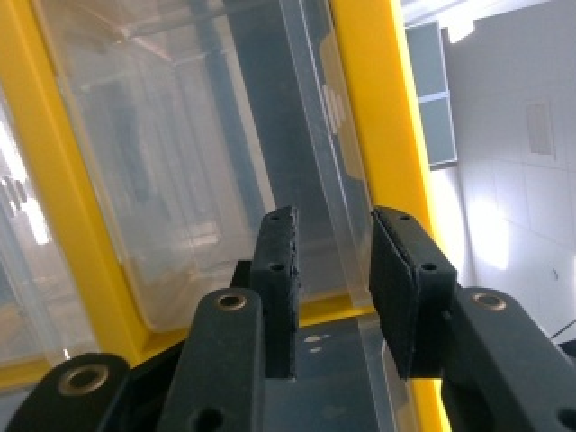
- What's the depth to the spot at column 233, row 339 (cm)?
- About 6.1 cm
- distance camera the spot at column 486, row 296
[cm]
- About 7.1 cm
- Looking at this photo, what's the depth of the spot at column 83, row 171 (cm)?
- About 11.0 cm
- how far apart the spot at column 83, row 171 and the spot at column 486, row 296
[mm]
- About 105 mm
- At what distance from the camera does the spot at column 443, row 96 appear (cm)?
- About 214.4 cm
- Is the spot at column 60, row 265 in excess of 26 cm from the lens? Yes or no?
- No
